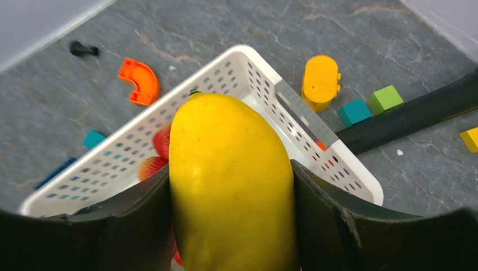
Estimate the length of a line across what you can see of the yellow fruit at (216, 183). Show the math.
Real span ≈ 5.7 cm
Opposite edges: (170, 187), (293, 178)
Apparent span = √((293 - 170)² + (187 - 178)²) = 123 px
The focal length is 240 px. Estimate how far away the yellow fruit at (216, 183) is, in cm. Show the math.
Depth = focal length × real span / apparent span = 240 × 5.7 / 123 = 11.1 cm
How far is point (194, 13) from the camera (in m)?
0.385
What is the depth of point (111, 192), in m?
0.323
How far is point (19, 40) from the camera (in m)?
0.462
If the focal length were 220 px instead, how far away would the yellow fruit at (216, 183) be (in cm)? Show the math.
Depth = focal length × real span / apparent span = 220 × 5.7 / 123 = 10.2 cm
